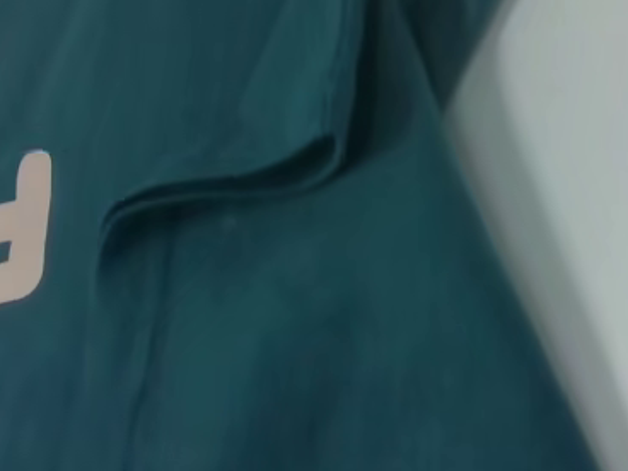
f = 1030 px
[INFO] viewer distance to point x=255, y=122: 26.3 cm
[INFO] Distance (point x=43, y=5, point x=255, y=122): 11.1 cm
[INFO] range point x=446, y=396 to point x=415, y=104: 7.1 cm
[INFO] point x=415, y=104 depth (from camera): 24.8 cm
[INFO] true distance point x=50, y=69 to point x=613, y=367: 19.6 cm
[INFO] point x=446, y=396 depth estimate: 22.5 cm
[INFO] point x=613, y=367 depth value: 22.0 cm
